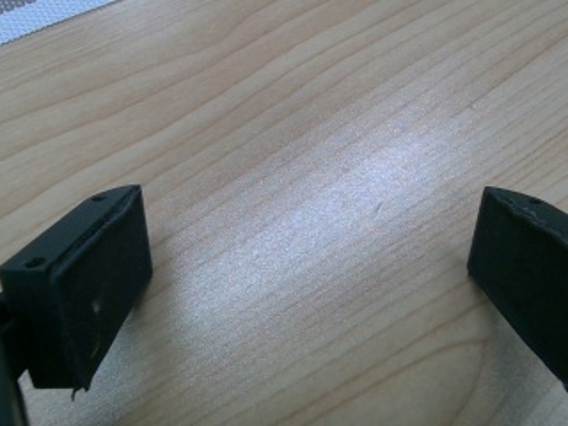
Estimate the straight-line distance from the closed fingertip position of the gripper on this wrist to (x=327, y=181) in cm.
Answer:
1.2

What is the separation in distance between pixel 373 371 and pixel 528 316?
3.7 centimetres

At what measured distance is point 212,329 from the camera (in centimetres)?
9.7

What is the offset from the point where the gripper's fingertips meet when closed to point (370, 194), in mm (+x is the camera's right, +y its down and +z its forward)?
(15, -7, 1)

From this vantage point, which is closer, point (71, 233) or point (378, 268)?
point (71, 233)

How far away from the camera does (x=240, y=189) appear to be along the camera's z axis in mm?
112

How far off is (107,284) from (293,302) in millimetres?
46

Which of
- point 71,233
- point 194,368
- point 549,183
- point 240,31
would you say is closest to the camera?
point 71,233

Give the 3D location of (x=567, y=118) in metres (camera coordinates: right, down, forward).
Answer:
(0.092, -0.031, 0.124)

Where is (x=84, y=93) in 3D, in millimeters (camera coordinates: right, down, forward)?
(-65, -39, 125)

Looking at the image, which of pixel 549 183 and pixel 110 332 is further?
pixel 549 183

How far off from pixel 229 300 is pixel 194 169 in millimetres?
41

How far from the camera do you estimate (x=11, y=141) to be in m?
0.117

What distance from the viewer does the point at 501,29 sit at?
139mm

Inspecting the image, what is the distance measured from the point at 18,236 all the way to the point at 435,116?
0.129m

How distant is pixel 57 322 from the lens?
6.2cm

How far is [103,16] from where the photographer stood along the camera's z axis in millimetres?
139

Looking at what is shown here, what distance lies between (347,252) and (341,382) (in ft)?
0.107

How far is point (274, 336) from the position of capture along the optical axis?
0.316ft

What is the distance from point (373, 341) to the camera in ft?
0.316

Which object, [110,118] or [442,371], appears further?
[110,118]

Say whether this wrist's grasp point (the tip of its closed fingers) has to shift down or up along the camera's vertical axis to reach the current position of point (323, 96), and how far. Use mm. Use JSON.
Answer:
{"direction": "up", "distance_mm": 40}

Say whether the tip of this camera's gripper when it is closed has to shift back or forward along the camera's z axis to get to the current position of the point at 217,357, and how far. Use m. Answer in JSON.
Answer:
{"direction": "back", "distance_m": 0.017}

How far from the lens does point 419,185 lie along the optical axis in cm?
11.4

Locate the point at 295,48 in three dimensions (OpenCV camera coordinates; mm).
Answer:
(4, -57, 134)

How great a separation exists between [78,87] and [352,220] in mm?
98

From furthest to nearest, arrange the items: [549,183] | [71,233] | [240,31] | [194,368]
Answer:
[240,31] > [549,183] > [194,368] > [71,233]
